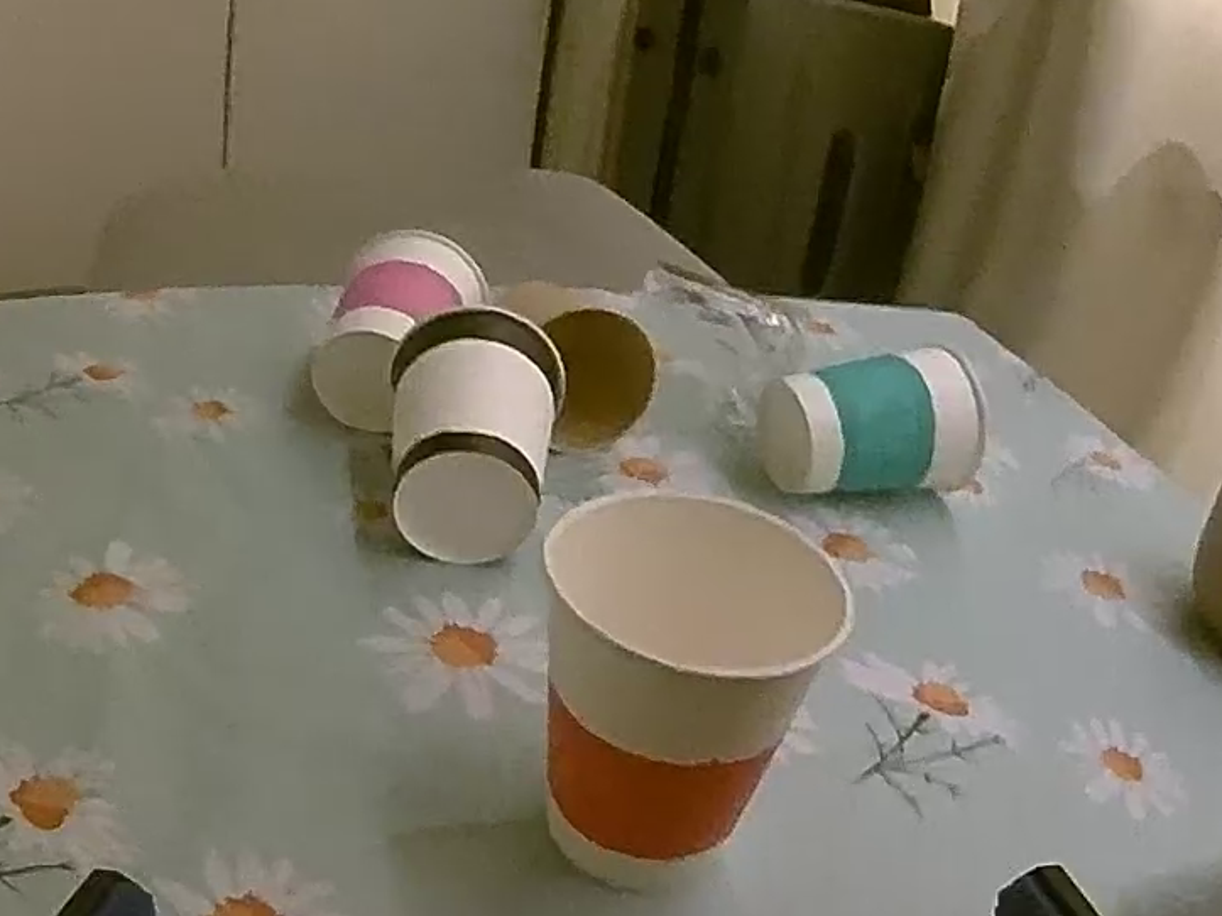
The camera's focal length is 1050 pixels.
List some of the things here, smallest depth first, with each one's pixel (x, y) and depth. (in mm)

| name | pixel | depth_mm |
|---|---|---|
| white paper cup | [688, 634] | 243 |
| white paper cup | [477, 392] | 388 |
| white paper cup | [915, 418] | 449 |
| white paper cup | [611, 364] | 464 |
| white paper cup | [399, 279] | 467 |

